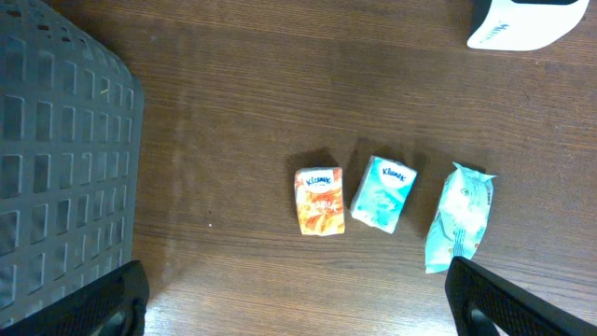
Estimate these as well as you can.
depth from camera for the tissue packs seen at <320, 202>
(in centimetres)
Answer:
about 34.6 centimetres
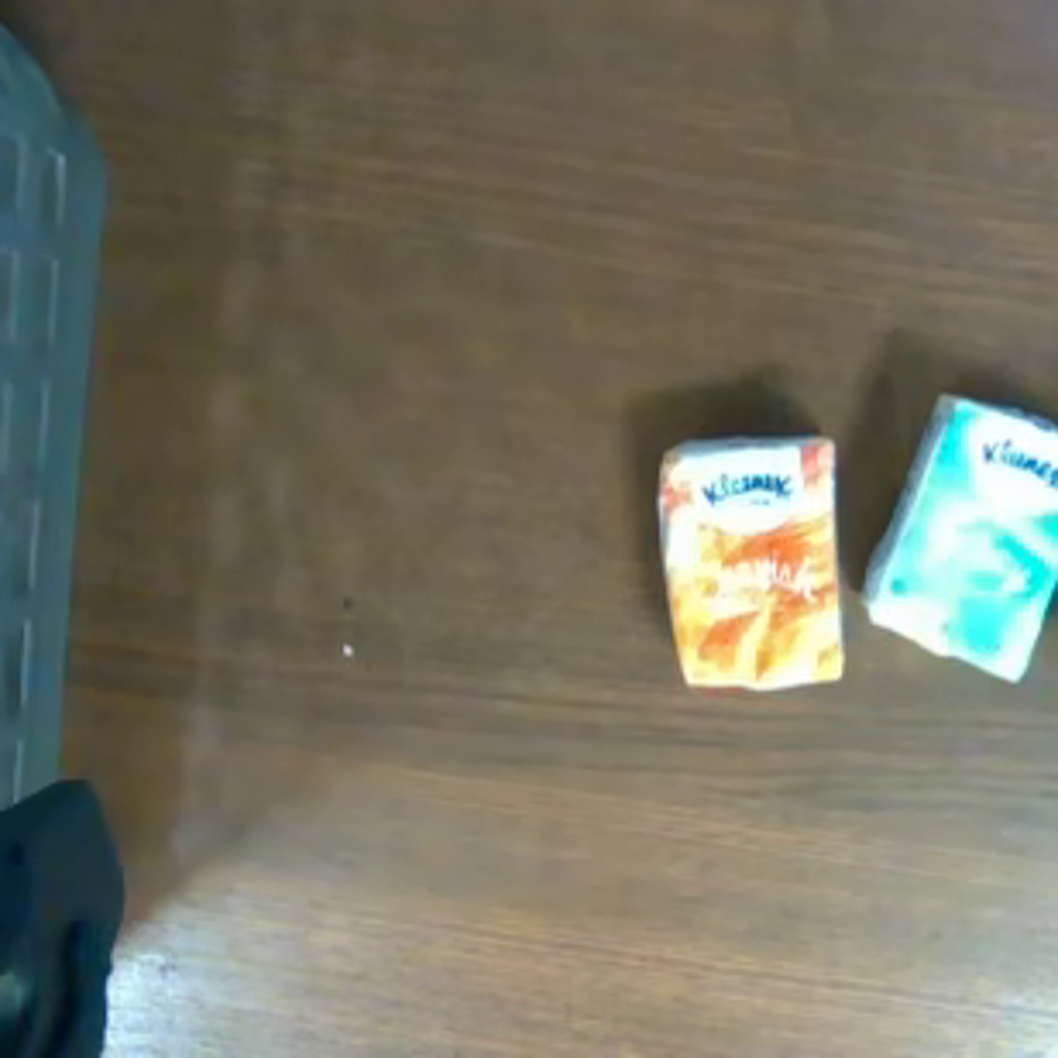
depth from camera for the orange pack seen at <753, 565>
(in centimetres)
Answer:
about 34.6 centimetres
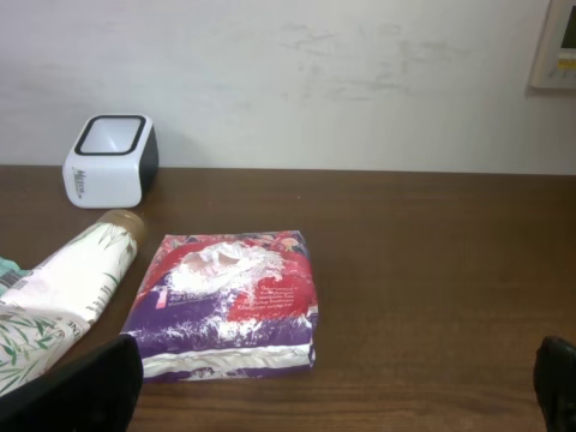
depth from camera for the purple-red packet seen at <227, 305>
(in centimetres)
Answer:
about 26.7 centimetres
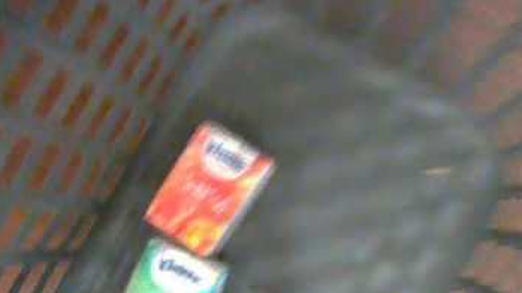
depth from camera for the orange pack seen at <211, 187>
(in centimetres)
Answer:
about 31.2 centimetres
